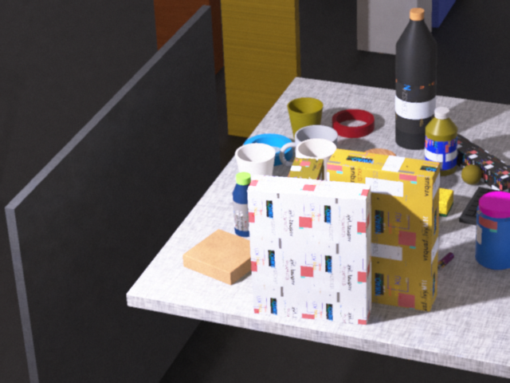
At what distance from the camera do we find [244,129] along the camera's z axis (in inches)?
185.73

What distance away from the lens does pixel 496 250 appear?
112.46 inches

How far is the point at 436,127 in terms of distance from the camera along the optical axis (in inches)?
124.19

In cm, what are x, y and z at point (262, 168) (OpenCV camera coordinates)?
(1.6, -4.7, 313.7)

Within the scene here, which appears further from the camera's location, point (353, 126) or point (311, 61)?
point (311, 61)

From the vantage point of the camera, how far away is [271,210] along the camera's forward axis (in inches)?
105.12

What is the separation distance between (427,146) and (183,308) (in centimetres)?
68.3

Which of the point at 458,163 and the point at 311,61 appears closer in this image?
the point at 458,163

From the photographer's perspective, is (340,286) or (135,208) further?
(135,208)

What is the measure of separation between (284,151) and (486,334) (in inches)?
27.47

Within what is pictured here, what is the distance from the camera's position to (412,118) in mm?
3262

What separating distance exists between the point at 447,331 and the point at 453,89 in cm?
233.1

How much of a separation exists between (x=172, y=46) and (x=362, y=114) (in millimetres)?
461

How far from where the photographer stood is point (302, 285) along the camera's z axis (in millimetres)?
2737

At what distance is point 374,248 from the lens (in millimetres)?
2747

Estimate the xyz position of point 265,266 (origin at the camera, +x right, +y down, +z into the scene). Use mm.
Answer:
(19, 136, 2735)

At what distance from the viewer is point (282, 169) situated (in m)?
3.25
